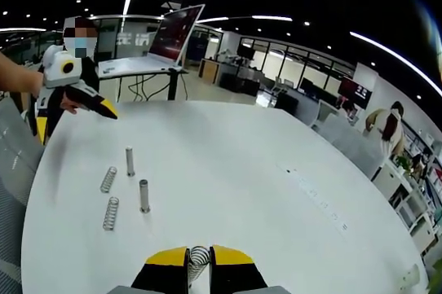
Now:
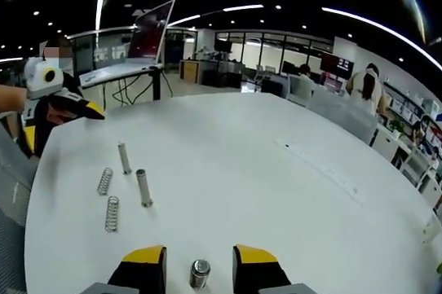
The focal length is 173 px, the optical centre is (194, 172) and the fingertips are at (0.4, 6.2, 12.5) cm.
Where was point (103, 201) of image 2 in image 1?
[104, 199]
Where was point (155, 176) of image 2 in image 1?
[156, 180]
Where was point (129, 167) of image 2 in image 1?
[133, 170]
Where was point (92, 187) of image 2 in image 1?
[96, 184]
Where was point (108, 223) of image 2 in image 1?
[106, 222]
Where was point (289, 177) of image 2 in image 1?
[283, 204]
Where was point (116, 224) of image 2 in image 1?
[113, 224]
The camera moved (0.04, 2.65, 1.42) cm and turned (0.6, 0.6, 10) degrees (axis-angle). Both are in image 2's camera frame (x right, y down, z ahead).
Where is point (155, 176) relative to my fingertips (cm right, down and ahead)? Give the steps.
In image 1: (156, 180)
Lens distortion: too large to triangulate
Estimated depth ~ 28.4 cm
Right of the camera = (x - centre x) * depth / focal length = (155 - 194) * 28.4 / 173 = -6.4 cm
Down from the camera = (y - centre y) * depth / focal length = (176 - 172) * 28.4 / 173 = 0.7 cm
From the fingertips = (right, down, depth) - fingertips = (-6.4, 0.7, 28.4) - (0.4, 6.2, 12.5) = (-6.8, -5.5, 15.9) cm
Between the fingers? no
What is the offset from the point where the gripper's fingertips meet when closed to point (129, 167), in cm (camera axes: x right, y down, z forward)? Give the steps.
In image 1: (133, 170)
Lens distortion: small
With the camera's turn undone = (133, 170) rotated by (-0.6, -0.6, -10) degrees = (132, 183)
Disparity in y = 183 - 167 = 16 px
Pixels from centre = 183 - 172 = 11 px
Depth = (focal length * move down - pixels from centre * move ahead) / disparity = (173 * 2.65 - 11 * 1.42) / 16 = (458.45 - 15.62) / 16 = 442.83 / 16 = 27.7 cm
Right of the camera ~ -10.9 cm
Down from the camera ~ -0.9 cm
From the fingertips = (right, down, depth) - fingertips = (-10.9, -0.9, 27.7) - (0.4, 6.2, 12.5) = (-11.3, -7.1, 15.2) cm
Between the fingers? no
